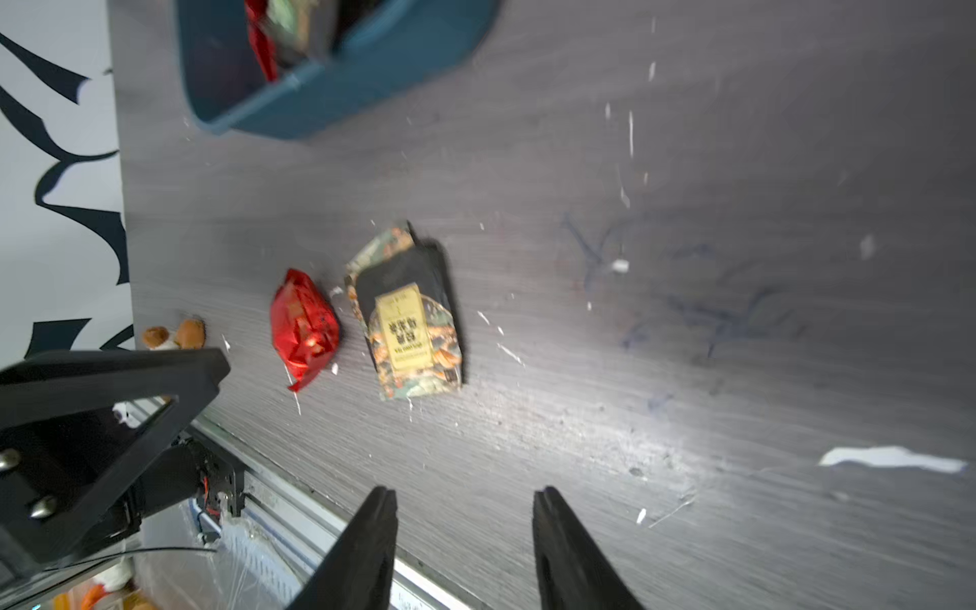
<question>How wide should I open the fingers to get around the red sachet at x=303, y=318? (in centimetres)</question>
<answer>around 5.0 cm</answer>
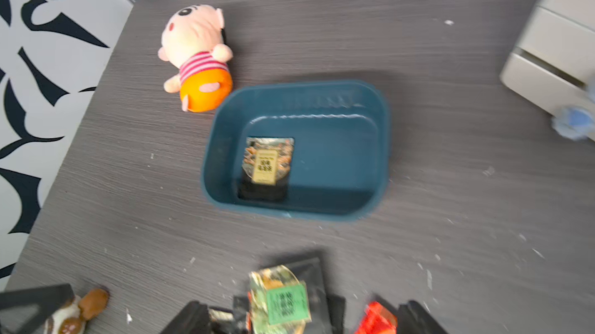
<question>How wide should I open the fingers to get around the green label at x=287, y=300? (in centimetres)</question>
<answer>around 4.9 cm</answer>
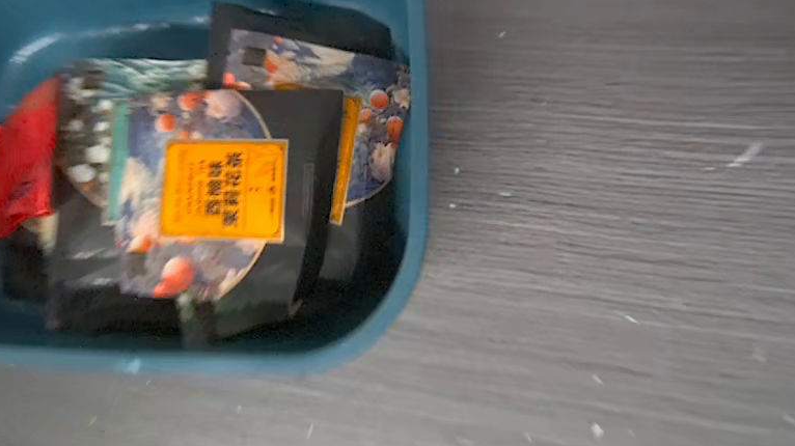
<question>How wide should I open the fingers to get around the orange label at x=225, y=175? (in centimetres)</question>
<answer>around 5.0 cm</answer>
